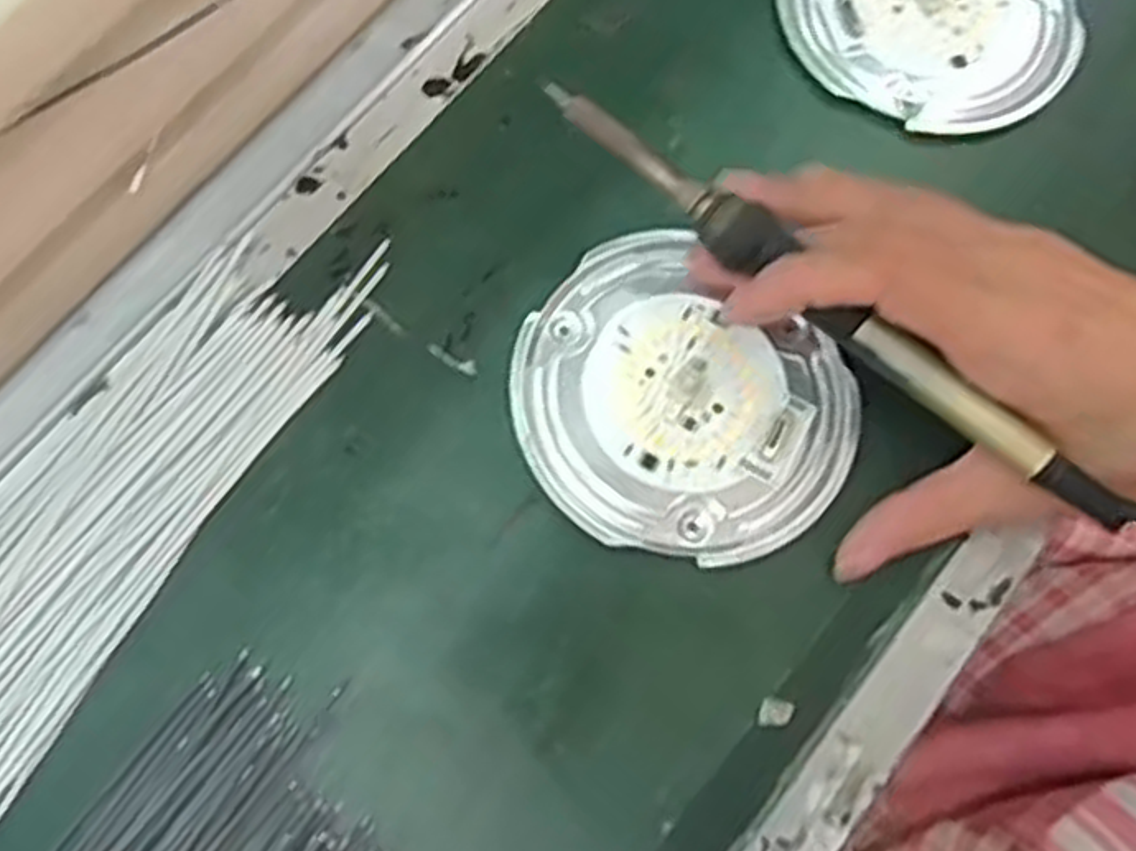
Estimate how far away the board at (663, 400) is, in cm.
34.1
